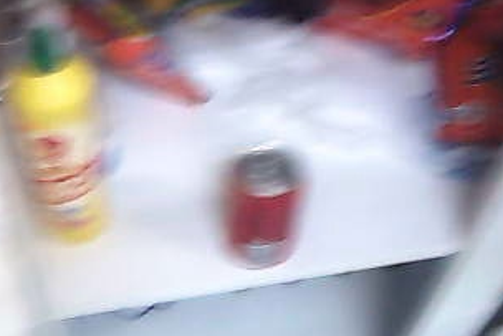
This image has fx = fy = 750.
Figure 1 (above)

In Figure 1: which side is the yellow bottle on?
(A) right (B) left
B

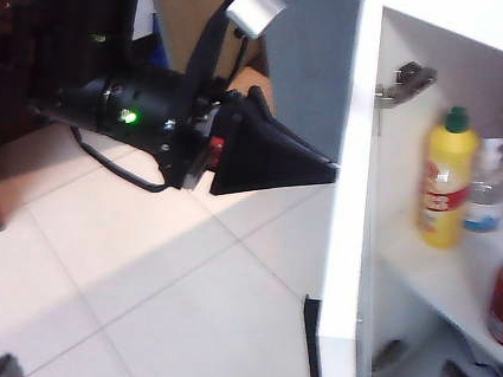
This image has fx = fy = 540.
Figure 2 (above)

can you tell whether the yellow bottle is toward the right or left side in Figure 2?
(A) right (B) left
A

